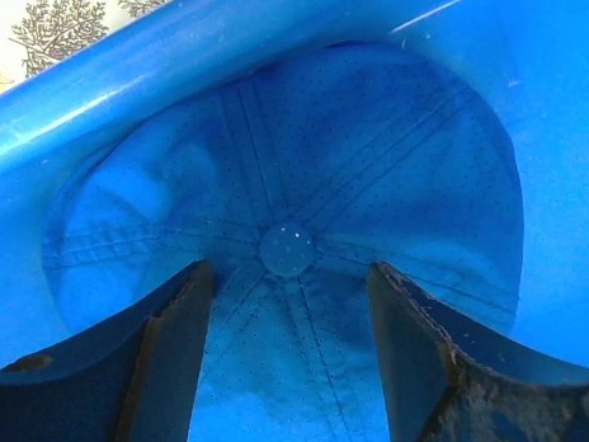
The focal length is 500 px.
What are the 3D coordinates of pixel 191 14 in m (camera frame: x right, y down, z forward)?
(-0.026, -0.051, 0.121)

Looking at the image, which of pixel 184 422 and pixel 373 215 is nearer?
pixel 184 422

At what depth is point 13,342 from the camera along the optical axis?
0.757 feet

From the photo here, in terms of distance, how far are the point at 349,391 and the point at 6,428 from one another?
0.467ft

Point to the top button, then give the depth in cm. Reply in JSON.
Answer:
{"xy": [287, 249], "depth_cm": 16.6}

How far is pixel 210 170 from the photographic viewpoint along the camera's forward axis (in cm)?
17.0

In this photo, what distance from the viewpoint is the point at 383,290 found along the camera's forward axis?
12.1 cm

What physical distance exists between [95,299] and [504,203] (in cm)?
16.0

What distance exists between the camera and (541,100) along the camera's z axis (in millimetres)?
237

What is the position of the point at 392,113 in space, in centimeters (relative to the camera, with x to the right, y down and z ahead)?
(3.5, -3.8, 17.4)

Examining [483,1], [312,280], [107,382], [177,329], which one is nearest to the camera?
[107,382]

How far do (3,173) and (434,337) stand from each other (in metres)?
0.122

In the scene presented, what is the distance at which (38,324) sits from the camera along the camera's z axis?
0.239m

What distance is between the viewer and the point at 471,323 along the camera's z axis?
94 millimetres

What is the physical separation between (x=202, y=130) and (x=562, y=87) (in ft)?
0.574

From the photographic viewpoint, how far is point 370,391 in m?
0.178

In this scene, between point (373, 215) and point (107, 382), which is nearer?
point (107, 382)

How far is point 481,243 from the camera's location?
0.584ft
